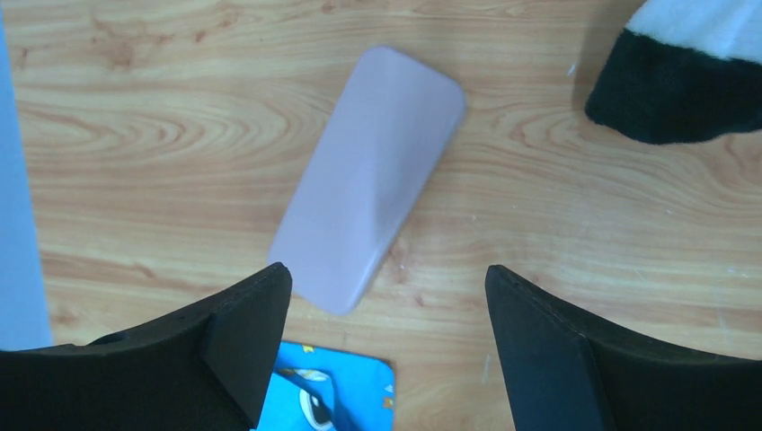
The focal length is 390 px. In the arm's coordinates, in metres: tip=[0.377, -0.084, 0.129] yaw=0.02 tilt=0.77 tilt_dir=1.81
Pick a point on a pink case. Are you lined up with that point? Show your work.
Pink case: at (401, 105)
Spot straight below the gripper: (424, 226)
Gap right in the image ≈ -0.011 m
Gap up in the image ≈ 0.073 m
Image right, in the arm's axes = (cos(yaw), sin(yaw)) = (cos(0.02), sin(0.02)) = (1.000, 0.020)
Image up, in the arm's axes = (-sin(yaw), cos(yaw)) = (-0.020, 1.000)
Move = gap right × image right + gap up × image up = -0.011 × (1.000, 0.020) + 0.073 × (-0.020, 1.000) = (-0.012, 0.073) m
Goal = tip + move = (0.377, -0.084) + (-0.012, 0.073) = (0.365, -0.011) m
Length of the move = √((-0.012)² + 0.073²) = 0.074 m
Lined up (within 0.02 m)? 0.074 ≥ 0.02, so no
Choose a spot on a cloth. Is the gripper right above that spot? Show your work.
Cloth: at (332, 386)
Spot straight below the gripper: (424, 226)
Gap right in the image ≈ -0.066 m
Gap up in the image ≈ -0.124 m
Image right, in the arm's axes = (cos(yaw), sin(yaw)) = (cos(0.02), sin(0.02)) = (1.000, 0.020)
Image up, in the arm's axes = (-sin(yaw), cos(yaw)) = (-0.020, 1.000)
Move = gap right × image right + gap up × image up = -0.066 × (1.000, 0.020) + (-0.124) × (-0.020, 1.000) = (-0.064, -0.125) m
Goal = tip + move = (0.377, -0.084) + (-0.064, -0.125) = (0.313, -0.209) m
Length of the move = √((-0.064)² + (-0.125)²) = 0.140 m
Lined up (within 0.02 m)? 0.140 ≥ 0.02, so no
